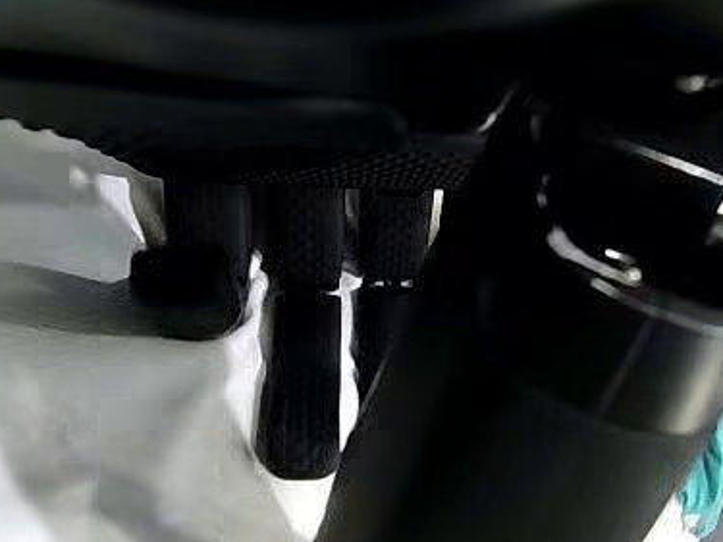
Say the depth of the spot at column 12, row 101. Report lengths in millimeters. Roughly is fine. 66
Say the depth of the spot at column 319, row 363. Report lengths in millimeters. Roughly is fine. 141
Say the depth of the spot at column 265, row 22. Report lengths in millimeters. Roughly is fine. 51
Say the depth of the spot at column 301, row 145. Report lengths in millimeters. Roughly is fine. 77
Say the depth of the spot at column 184, row 396. Report lengths in millimeters. Roughly is fine. 152
Say the depth of the spot at column 270, row 280. Report lengths in millimeters. Roughly is fine. 146
how far away is the spot at column 270, row 353 from the camera in this shot
Report lengths in millimeters. Roughly is fine. 143
Can you estimate how far the spot at column 270, row 280 is from the spot at column 184, row 396 in millimeters? Roughly is fine. 39
